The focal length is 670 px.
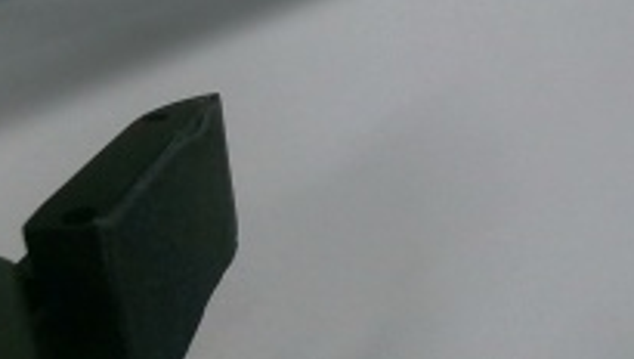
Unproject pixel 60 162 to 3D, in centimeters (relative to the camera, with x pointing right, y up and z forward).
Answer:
(-6.6, 0.5, 18.7)

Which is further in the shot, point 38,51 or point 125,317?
point 38,51

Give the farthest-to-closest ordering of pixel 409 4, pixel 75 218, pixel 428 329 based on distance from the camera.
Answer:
pixel 409 4, pixel 428 329, pixel 75 218

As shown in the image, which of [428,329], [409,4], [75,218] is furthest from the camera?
[409,4]

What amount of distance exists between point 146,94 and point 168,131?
11.1 centimetres

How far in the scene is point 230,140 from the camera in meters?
0.194

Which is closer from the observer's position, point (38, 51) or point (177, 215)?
point (177, 215)

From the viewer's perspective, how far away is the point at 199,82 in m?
0.202

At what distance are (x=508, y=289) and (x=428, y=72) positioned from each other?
0.242ft

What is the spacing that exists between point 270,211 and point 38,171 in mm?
60

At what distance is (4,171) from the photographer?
184mm

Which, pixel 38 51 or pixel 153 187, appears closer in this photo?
pixel 153 187

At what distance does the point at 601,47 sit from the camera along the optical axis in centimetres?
22.6

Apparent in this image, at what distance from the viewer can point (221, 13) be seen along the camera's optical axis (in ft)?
0.703

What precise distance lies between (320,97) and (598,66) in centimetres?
10.0

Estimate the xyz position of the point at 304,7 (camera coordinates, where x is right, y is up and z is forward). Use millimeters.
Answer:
(-3, 56, 219)

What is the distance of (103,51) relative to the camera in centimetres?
20.3

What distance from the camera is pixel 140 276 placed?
0.080m

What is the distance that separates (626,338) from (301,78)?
12.2 cm

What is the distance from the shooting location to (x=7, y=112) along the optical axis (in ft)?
0.629

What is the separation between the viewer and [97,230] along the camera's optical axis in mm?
73

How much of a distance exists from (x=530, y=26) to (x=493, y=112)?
0.137ft

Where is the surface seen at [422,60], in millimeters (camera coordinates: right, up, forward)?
(35, 39, 215)
